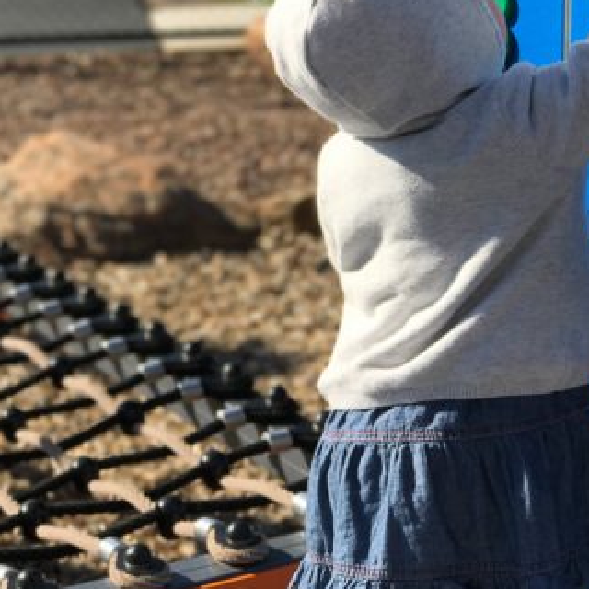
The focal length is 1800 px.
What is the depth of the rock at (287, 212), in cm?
525.0
